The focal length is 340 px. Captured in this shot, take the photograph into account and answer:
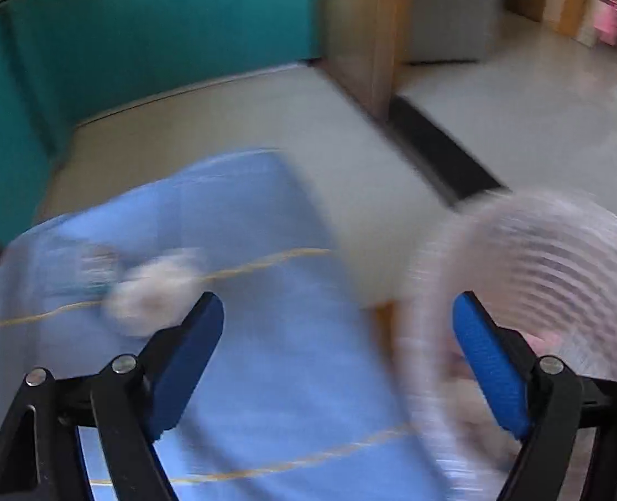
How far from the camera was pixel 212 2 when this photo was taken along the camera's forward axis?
111.2cm

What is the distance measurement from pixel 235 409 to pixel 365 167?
913 millimetres

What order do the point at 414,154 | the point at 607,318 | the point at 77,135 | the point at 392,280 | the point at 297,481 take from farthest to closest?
the point at 77,135
the point at 414,154
the point at 392,280
the point at 607,318
the point at 297,481

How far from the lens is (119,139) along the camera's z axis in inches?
47.15

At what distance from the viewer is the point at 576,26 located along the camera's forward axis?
2.236 meters

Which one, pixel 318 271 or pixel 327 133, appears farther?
pixel 327 133

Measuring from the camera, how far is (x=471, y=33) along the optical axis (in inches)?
55.36

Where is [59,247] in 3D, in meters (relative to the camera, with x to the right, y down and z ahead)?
(-0.276, 0.007, 0.303)

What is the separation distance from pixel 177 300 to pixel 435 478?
0.205m

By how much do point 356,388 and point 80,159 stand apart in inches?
55.58

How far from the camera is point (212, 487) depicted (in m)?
0.172

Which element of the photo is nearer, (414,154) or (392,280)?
(392,280)

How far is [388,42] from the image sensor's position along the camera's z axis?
927mm

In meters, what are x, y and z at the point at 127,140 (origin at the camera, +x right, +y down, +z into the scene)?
(-0.744, -0.418, 1.185)

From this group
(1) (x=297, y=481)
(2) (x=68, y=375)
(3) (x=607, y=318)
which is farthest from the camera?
(3) (x=607, y=318)

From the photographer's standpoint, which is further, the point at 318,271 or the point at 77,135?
the point at 77,135

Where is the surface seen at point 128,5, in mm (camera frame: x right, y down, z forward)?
(-778, -964, 982)

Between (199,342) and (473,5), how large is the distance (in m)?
1.943

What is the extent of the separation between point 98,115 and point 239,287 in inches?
61.10

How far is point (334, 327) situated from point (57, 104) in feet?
5.081

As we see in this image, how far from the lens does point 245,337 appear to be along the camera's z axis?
238 mm

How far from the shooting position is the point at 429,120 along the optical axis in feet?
3.783

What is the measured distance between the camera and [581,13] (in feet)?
6.875
